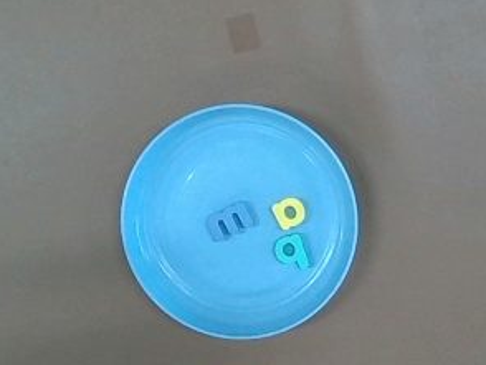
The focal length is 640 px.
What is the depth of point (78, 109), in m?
0.551
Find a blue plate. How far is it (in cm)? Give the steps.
Pixel: (238, 200)
Edge pixels: (121, 221), (357, 221)
Size in the image = 357 - 121 = 236 px
Physical size ≈ 19.7 cm
Distance from the camera = focal length · physical size / size in the image = 640 · 19.7 / 236 = 53.4 cm
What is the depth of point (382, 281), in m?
0.560
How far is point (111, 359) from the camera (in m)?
0.575
